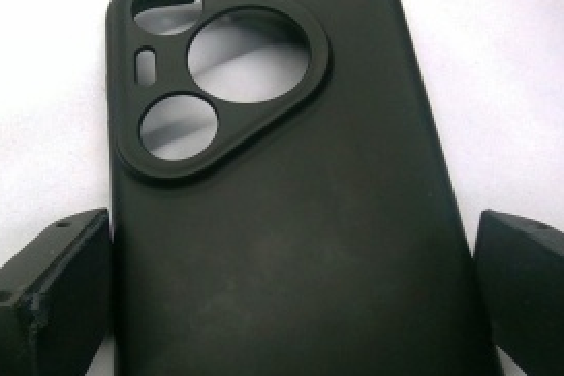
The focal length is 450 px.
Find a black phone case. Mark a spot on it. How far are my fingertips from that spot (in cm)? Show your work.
Where the fingertips would meet: pixel (286, 237), depth ≈ 11.2 cm
Black phone case: pixel (308, 360), depth ≈ 8.3 cm
Forward = object depth − fingertip depth = 8.3 − 11.2 = -2.9 cm
Right of the fingertips ≈ 0.2 cm
Down from the fingertips ≈ 2.2 cm
Straight-line distance = √(forward² + right² + down²) = √((-2.9)² + 0.2² + 2.2²) = 3.6 cm
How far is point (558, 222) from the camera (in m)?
0.105
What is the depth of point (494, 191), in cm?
10.8
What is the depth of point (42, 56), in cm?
12.2
